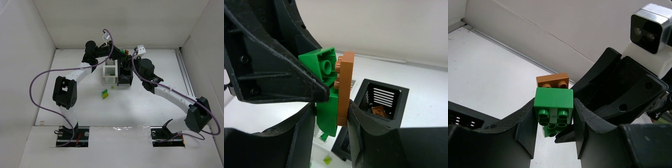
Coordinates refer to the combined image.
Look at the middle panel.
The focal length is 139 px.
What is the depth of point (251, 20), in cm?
10.2
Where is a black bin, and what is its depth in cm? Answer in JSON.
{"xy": [386, 86], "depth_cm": 32.4}
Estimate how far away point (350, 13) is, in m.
0.482
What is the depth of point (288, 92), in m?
0.119
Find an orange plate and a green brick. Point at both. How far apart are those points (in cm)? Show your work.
Orange plate: pixel (344, 87), depth ≈ 11.5 cm
Green brick: pixel (327, 117), depth ≈ 12.8 cm
Gap in the image plane ≈ 3.1 cm
Depth gap = 12.8 - 11.5 = 1.3 cm
Distance = √(gap in the image plane² + depth gap²) = √(3.1² + 1.3²) = 3.4 cm
